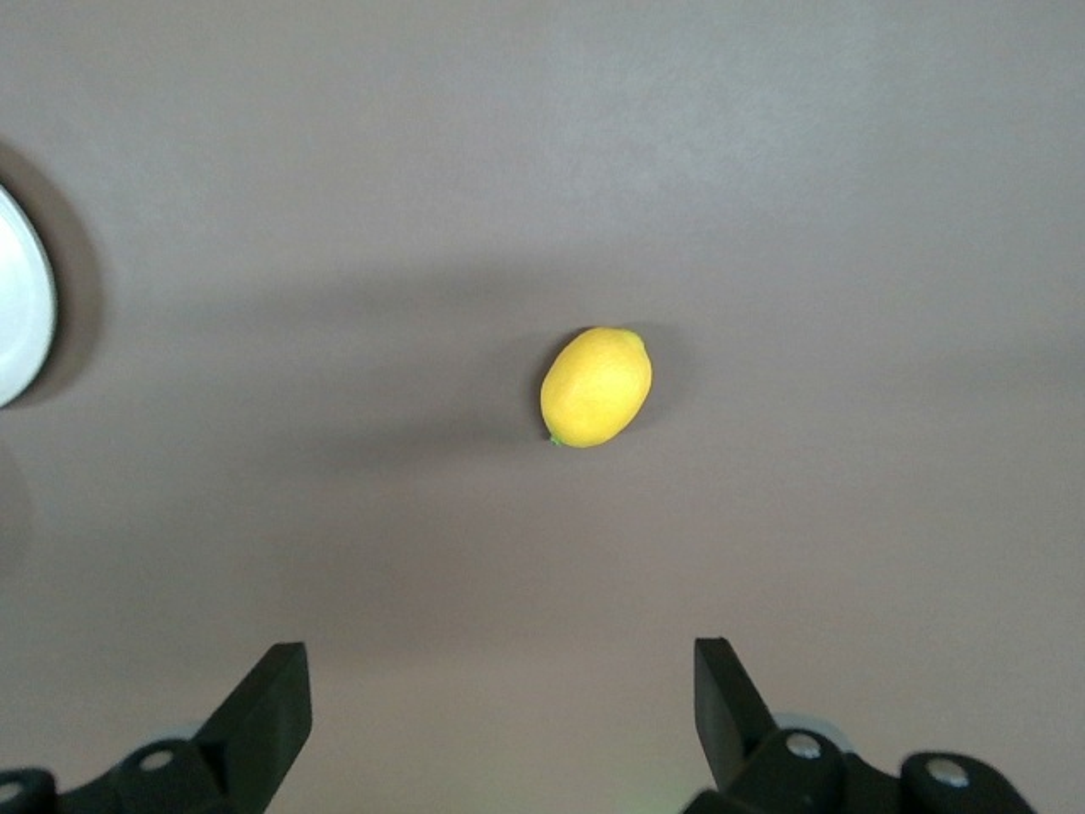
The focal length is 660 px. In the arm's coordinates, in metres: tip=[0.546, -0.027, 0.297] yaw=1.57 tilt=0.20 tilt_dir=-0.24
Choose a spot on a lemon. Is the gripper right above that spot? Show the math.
Lemon: at (597, 385)
Going straight down, the gripper lands at: (544, 377)
Offset right in the image ≈ 0.032 m
Offset up in the image ≈ 0.001 m
Image right, in the arm's axes = (cos(yaw), sin(yaw)) = (cos(1.57), sin(1.57)) = (0.001, 1.000)
Image up, in the arm's axes = (-sin(yaw), cos(yaw)) = (-1.000, 0.001)
Move = offset right · image right + offset up · image up = 0.032 · (0.001, 1.000) + 0.001 · (-1.000, 0.001) = (-0.001, 0.032) m
Goal = tip + move = (0.546, -0.027) + (-0.001, 0.032) = (0.545, 0.005) m
Length of the move = √((-0.001)² + 0.032²) = 0.032 m
Lined up (within 0.02 m)? 0.032 ≥ 0.02, so no
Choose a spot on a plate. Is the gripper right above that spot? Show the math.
Plate: at (27, 289)
Going straight down, the gripper lands at: (544, 377)
Offset right in the image ≈ -0.336 m
Offset up in the image ≈ 0.058 m
Image right, in the arm's axes = (cos(yaw), sin(yaw)) = (cos(1.57), sin(1.57)) = (0.001, 1.000)
Image up, in the arm's axes = (-sin(yaw), cos(yaw)) = (-1.000, 0.001)
Move = offset right · image right + offset up · image up = -0.336 · (0.001, 1.000) + 0.058 · (-1.000, 0.001) = (-0.058, -0.336) m
Goal = tip + move = (0.546, -0.027) + (-0.058, -0.336) = (0.488, -0.363) m
Length of the move = √((-0.058)² + (-0.336)²) = 0.341 m
Lined up (within 0.02 m)? 0.341 ≥ 0.02, so no
